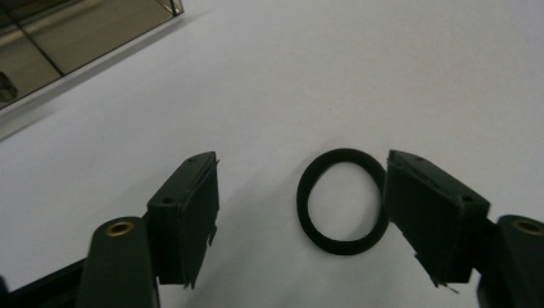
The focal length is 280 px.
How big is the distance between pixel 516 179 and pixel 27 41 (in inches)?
10.99

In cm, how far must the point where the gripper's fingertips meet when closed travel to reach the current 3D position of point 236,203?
3.4

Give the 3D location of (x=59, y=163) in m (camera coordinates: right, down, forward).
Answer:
(-0.099, 0.005, 0.129)

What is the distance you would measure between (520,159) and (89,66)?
0.803ft

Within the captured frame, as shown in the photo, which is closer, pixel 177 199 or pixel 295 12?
pixel 177 199

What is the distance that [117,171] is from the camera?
0.129 meters

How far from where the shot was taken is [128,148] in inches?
5.32

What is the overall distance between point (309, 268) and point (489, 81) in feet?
0.547

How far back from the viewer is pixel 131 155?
0.438 feet

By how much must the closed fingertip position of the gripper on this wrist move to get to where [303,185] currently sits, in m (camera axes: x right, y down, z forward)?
(0.005, 0.008, 0.018)

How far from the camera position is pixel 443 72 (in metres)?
0.176

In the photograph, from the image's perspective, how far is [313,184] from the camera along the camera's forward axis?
13.2 cm

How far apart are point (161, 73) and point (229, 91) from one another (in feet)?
0.133

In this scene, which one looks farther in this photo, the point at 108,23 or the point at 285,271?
the point at 108,23

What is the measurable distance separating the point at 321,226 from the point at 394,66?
115 mm

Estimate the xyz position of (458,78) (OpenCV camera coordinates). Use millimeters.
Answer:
(119, -47, 175)

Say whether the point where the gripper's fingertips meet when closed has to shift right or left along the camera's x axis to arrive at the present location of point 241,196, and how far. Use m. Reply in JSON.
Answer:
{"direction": "left", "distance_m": 0.024}

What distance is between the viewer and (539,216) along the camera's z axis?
13.7 cm

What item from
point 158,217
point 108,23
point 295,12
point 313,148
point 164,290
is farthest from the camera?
point 295,12

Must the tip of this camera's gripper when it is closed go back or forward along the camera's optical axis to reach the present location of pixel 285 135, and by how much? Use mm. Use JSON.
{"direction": "forward", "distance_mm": 33}

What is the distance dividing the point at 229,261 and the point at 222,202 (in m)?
0.026

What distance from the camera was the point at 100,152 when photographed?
0.133 m

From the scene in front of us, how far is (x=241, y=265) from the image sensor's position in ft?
0.379

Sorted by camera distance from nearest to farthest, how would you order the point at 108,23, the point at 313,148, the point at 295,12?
the point at 313,148, the point at 108,23, the point at 295,12

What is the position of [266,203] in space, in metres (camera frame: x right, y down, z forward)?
(-0.002, 0.023, 0.128)

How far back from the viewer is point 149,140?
138 millimetres

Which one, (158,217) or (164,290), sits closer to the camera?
(158,217)
